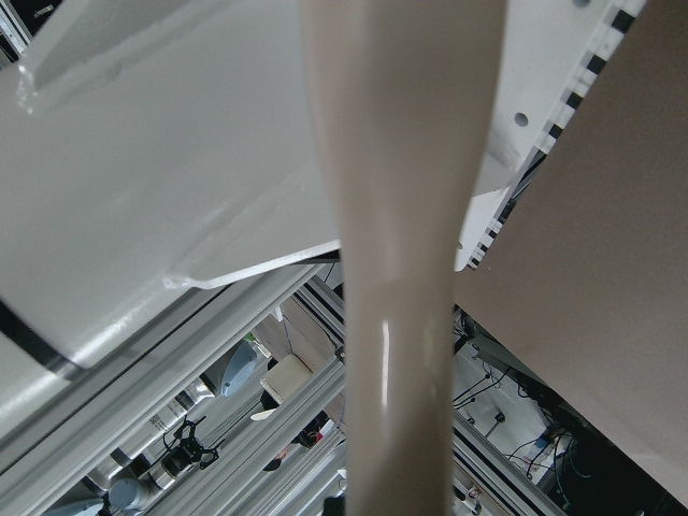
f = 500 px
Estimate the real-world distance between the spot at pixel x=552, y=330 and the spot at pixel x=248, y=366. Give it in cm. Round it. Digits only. 92
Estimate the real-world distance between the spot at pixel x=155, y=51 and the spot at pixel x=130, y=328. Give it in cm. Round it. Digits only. 11
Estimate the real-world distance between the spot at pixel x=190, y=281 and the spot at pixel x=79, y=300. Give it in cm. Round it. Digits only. 4
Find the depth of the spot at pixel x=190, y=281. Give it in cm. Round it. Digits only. 21
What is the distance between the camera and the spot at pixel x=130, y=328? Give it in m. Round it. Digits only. 0.21
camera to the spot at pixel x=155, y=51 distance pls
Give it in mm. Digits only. 190
